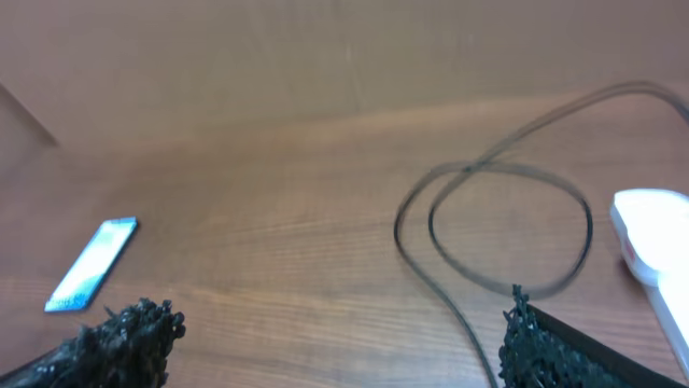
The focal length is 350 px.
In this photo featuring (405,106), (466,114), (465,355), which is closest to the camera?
(465,355)

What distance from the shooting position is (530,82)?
0.56 m

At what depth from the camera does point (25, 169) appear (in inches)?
34.10

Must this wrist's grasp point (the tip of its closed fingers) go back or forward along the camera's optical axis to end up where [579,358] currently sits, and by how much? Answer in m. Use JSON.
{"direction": "back", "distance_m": 0.028}

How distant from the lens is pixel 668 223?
11.91 inches

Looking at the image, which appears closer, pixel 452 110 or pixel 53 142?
pixel 452 110

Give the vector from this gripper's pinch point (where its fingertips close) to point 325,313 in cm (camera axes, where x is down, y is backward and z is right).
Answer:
(9.8, -28.9, -1.7)

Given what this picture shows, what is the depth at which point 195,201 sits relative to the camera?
590mm

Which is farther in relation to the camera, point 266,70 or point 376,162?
point 266,70

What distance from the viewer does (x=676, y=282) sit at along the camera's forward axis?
0.29 meters

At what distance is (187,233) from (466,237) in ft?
1.32

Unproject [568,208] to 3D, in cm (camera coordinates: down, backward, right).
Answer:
(1.9, -39.8, 26.2)

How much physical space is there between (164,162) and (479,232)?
0.62 metres

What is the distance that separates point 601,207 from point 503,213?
4.04 inches

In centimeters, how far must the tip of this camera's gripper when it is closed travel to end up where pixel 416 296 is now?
29.7

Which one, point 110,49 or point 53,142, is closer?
point 110,49

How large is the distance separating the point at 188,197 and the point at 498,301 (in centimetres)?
50.1

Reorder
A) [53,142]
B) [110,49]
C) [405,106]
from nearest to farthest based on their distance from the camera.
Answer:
[405,106], [110,49], [53,142]

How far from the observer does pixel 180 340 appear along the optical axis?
1.330 ft

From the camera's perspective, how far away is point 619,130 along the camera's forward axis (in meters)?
0.46

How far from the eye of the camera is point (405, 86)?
605 millimetres

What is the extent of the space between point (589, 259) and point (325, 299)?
10.94 inches

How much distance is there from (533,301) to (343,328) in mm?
190

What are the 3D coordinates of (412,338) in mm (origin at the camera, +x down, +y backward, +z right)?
(143, -340, 70)

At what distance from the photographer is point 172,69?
679 mm

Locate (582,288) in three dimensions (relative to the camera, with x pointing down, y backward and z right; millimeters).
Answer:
(92, -333, 233)

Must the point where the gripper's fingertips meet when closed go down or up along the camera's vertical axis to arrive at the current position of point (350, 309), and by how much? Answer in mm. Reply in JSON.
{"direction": "down", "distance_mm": 92}
